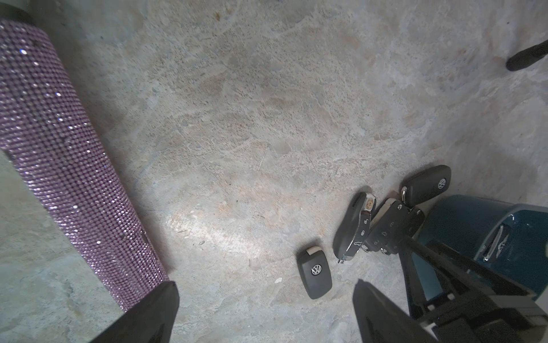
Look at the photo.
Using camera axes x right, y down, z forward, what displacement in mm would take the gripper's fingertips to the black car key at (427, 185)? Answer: (189, -45, 129)
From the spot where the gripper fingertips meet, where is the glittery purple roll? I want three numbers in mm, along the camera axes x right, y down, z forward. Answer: (-113, -69, 5)
